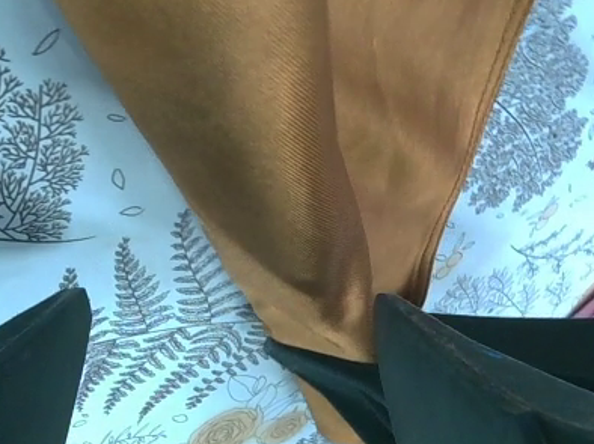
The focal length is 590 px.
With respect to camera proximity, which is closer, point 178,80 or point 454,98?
point 178,80

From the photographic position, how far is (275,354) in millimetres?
214

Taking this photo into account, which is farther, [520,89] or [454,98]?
[520,89]

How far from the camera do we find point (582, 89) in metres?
0.252

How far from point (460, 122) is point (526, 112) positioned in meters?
0.041

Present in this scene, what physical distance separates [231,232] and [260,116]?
1.57 inches

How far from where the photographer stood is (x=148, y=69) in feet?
0.393

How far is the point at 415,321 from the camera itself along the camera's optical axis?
123 mm

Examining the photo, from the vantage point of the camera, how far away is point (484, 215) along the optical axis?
27.2 centimetres

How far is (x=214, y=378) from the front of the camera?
0.778ft

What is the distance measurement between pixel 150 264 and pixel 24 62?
0.075 m

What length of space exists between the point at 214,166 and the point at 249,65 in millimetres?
28

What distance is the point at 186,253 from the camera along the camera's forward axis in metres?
0.185

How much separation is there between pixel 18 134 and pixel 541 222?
25.8 cm

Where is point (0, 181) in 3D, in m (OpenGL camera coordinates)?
(-0.071, 0.010, -0.135)

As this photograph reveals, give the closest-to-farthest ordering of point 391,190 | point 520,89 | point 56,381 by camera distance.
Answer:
1. point 56,381
2. point 391,190
3. point 520,89

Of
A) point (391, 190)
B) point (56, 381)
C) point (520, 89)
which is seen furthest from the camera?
point (520, 89)

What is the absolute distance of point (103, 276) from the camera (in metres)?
0.171

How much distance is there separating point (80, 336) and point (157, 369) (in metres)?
0.077

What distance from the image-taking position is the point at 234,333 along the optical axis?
225 millimetres

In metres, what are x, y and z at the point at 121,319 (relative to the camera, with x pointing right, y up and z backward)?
(-0.057, -0.032, -0.187)

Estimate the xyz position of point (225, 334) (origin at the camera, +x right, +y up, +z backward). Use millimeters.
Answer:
(-27, -43, -223)
